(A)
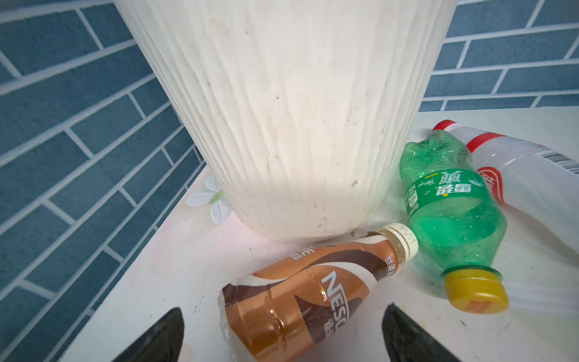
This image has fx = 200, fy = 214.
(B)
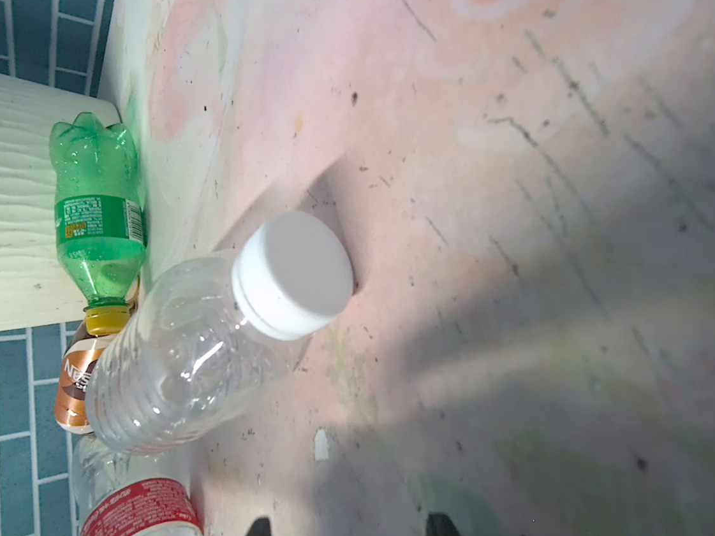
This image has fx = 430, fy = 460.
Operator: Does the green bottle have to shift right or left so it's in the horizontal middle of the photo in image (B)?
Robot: right
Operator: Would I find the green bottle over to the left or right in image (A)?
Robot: right
